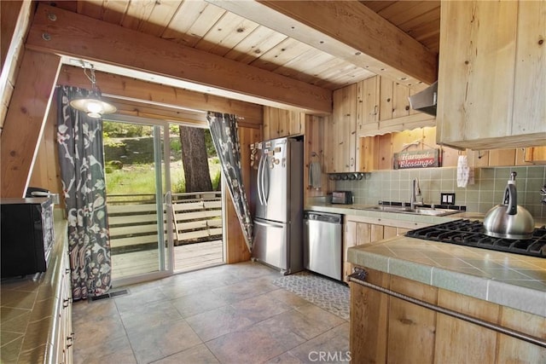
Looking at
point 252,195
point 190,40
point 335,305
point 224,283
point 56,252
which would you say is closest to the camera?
point 56,252

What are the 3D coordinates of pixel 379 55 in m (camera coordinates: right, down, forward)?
(0.78, -0.93, 1.88)

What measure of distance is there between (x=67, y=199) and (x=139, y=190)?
0.74 meters

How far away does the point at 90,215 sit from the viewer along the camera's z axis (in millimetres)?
2729

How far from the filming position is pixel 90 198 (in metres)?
2.73

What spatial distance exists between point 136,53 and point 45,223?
4.81 feet

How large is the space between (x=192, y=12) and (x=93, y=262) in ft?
8.70

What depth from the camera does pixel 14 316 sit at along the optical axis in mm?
794

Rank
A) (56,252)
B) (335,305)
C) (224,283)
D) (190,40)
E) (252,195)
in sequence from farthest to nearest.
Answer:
(252,195) > (224,283) > (335,305) > (190,40) > (56,252)

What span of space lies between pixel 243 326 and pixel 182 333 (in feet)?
1.66

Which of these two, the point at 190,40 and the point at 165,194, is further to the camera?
the point at 165,194

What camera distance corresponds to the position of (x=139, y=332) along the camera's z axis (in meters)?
2.16

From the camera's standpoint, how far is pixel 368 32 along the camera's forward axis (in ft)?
5.93

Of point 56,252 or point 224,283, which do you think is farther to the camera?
point 224,283

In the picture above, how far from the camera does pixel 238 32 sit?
2064 mm

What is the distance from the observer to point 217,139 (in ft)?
11.6

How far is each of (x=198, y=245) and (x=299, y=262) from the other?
8.38ft

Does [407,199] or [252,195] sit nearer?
[407,199]

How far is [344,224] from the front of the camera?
299 cm

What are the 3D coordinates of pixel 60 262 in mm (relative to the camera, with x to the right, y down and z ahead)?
(-1073, 410, 1298)

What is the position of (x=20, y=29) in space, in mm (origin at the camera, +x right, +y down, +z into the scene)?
(-1348, -816, 1371)

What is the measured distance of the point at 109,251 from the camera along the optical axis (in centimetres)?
286

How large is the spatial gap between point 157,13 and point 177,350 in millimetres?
2486
